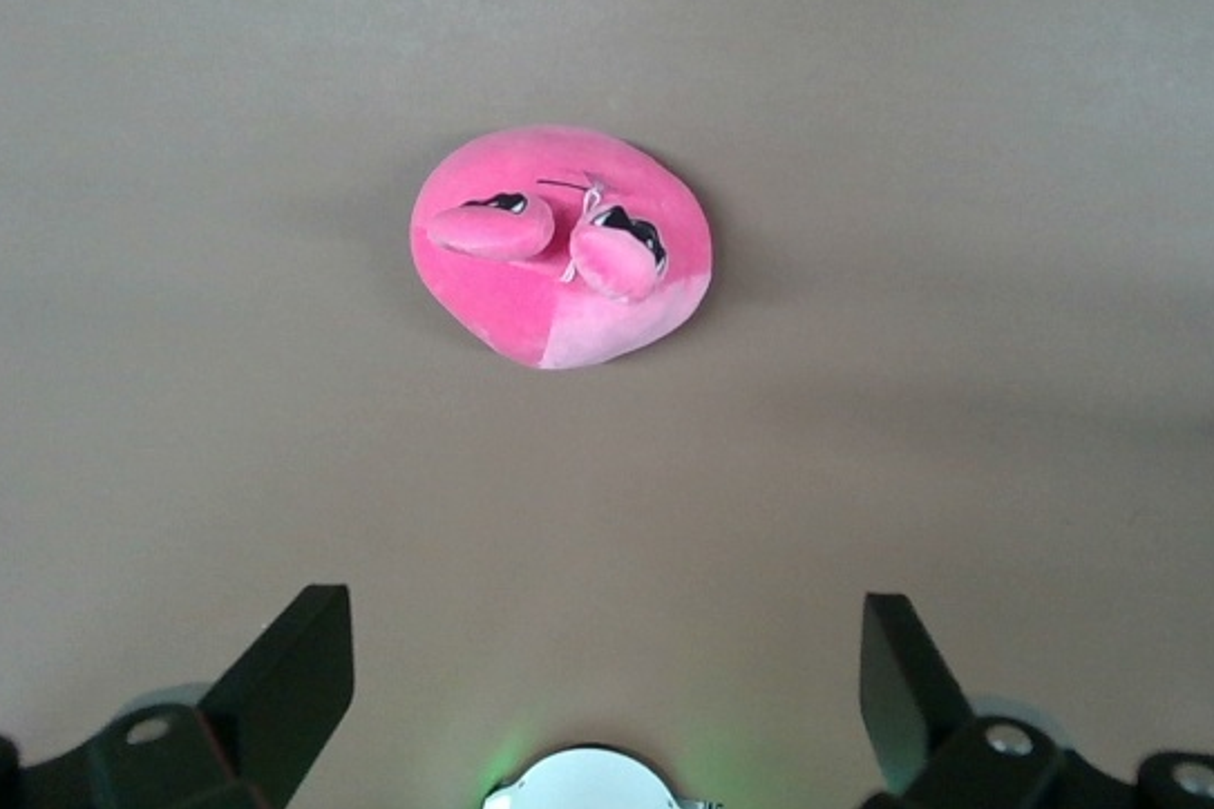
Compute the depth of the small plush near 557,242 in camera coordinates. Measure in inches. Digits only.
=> 18.0
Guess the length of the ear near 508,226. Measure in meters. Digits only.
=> 0.062
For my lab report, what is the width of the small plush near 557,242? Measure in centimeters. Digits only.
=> 16.3
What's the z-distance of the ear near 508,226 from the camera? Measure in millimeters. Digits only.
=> 419
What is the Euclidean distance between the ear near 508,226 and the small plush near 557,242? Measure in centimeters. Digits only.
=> 4.4
